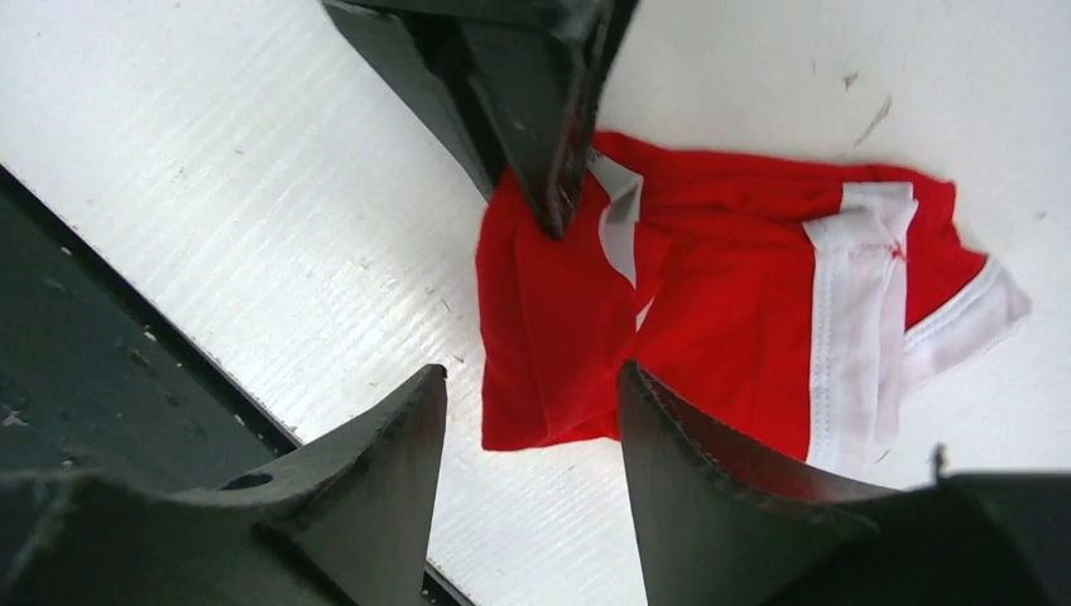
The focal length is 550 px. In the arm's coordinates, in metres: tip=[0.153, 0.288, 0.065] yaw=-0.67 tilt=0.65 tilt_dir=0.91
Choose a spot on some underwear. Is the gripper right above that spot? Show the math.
Underwear: at (739, 322)
Where the gripper would land: (522, 343)
Error right in the image ≈ 0.078 m
Error up in the image ≈ 0.000 m
Image right, in the arm's axes = (cos(yaw), sin(yaw)) = (cos(-0.67), sin(-0.67)) = (0.784, -0.621)
Image up, in the arm's axes = (-sin(yaw), cos(yaw)) = (0.621, 0.784)
Move = error right · image right + error up · image up = 0.078 · (0.784, -0.621) + 0.000 · (0.621, 0.784) = (0.061, -0.048) m
Goal = tip + move = (0.153, 0.288) + (0.061, -0.048) = (0.214, 0.240) m
Length of the move = √(0.061² + (-0.048)²) = 0.078 m
Lined up (within 0.02 m)? 0.078 ≥ 0.02, so no
